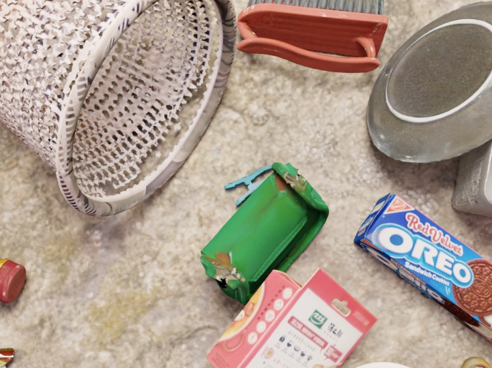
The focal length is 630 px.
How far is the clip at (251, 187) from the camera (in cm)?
63.6
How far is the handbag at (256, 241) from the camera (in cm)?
58.1
